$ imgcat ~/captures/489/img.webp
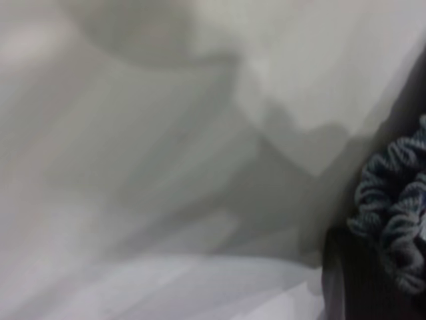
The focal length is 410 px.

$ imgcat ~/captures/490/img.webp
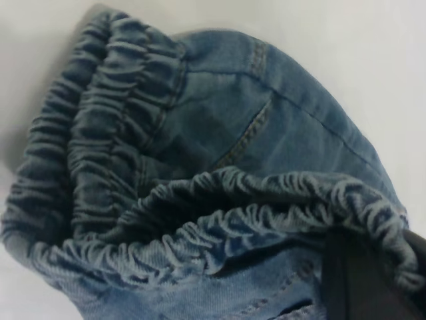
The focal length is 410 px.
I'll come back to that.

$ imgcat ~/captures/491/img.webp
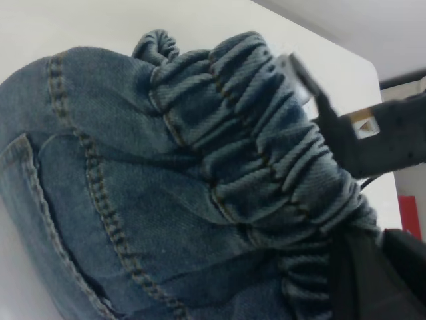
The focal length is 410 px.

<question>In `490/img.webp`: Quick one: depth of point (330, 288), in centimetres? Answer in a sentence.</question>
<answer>Its depth is about 11.2 centimetres.</answer>
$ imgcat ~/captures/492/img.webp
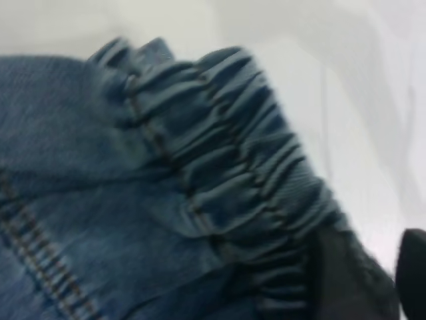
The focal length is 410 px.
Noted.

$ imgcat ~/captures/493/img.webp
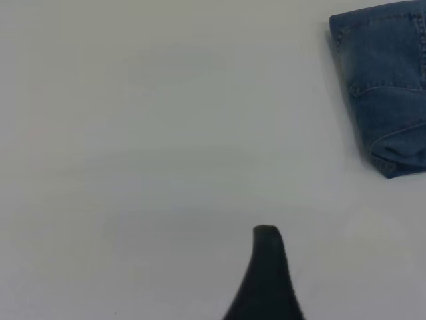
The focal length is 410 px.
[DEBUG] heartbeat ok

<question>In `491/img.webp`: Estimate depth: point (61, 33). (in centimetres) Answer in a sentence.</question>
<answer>It's 36.7 centimetres away.</answer>
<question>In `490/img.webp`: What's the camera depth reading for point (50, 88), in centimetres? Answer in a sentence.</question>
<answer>The camera is 16.3 centimetres from point (50, 88).</answer>
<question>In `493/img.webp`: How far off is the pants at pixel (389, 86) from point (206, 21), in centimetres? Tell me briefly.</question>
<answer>Best guess: 26.5 centimetres.</answer>
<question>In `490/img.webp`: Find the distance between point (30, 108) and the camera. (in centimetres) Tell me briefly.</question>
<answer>Estimated at 16.1 centimetres.</answer>
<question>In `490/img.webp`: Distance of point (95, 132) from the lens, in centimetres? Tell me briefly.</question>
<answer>Roughly 16.7 centimetres.</answer>
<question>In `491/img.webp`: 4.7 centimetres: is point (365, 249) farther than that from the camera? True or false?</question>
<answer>true</answer>
